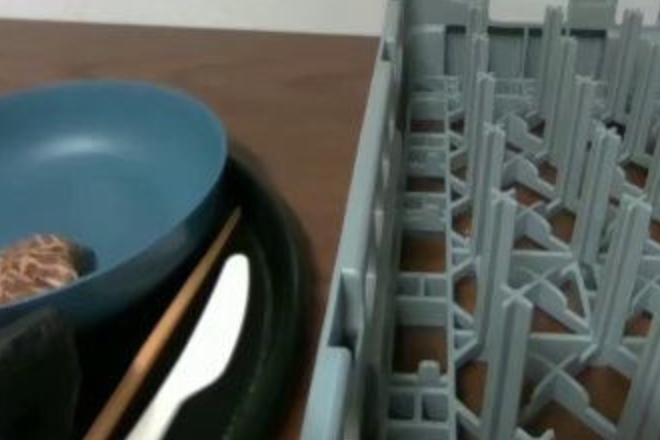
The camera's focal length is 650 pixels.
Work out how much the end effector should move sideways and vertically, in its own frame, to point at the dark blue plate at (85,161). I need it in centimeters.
It's 20.6 cm to the left and 12.0 cm down.
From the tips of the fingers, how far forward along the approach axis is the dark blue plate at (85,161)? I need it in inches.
That'd be 11.4 in.
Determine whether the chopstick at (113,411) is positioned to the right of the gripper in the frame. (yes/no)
No.
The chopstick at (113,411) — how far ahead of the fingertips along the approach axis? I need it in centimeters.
Approximately 12.0 cm.
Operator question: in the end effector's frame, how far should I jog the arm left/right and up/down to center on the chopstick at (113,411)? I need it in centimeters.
In the gripper's own frame, pointing the fingers straight at the chopstick at (113,411) calls for a shift of 12.1 cm to the left and 14.6 cm down.
